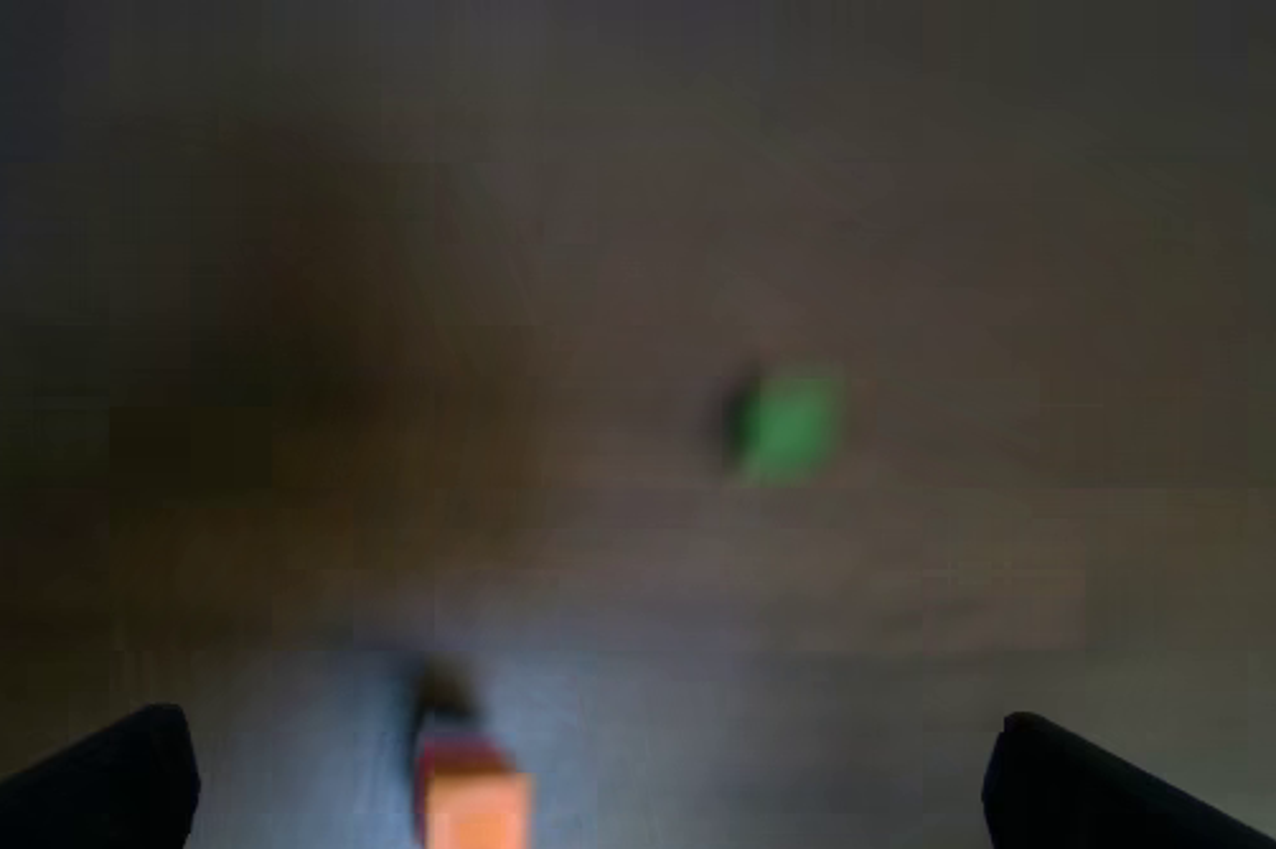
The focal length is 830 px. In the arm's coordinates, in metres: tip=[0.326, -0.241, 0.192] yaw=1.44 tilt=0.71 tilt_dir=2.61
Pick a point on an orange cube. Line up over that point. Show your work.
Orange cube: at (471, 827)
Where the gripper would land: (430, 657)
Gap right in the image ≈ 0.009 m
Gap up in the image ≈ -0.043 m
Image right, in the arm's axes = (cos(yaw), sin(yaw)) = (cos(1.44), sin(1.44)) = (0.130, 0.991)
Image up, in the arm's axes = (-sin(yaw), cos(yaw)) = (-0.991, 0.130)
Move = gap right × image right + gap up × image up = 0.009 × (0.130, 0.991) + (-0.043) × (-0.991, 0.130) = (0.044, 0.003) m
Target = tip + move = (0.326, -0.241) + (0.044, 0.003) = (0.370, -0.238) m
Length of the move = √(0.044² + 0.003²) = 0.044 m
Lined up to begin with (within 0.02 m)? 0.044 ≥ 0.02, so no
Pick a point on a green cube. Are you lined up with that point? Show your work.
Green cube: at (786, 425)
Where the gripper would land: (430, 657)
Gap right in the image ≈ 0.122 m
Gap up in the image ≈ 0.086 m
Image right, in the arm's axes = (cos(yaw), sin(yaw)) = (cos(1.44), sin(1.44)) = (0.130, 0.991)
Image up, in the arm's axes = (-sin(yaw), cos(yaw)) = (-0.991, 0.130)
Move = gap right × image right + gap up × image up = 0.122 × (0.130, 0.991) + 0.086 × (-0.991, 0.130) = (-0.069, 0.132) m
Target = tip + move = (0.326, -0.241) + (-0.069, 0.132) = (0.257, -0.109) m
Length of the move = √((-0.069)² + 0.132²) = 0.149 m
Lined up (within 0.02 m)? 0.149 ≥ 0.02, so no
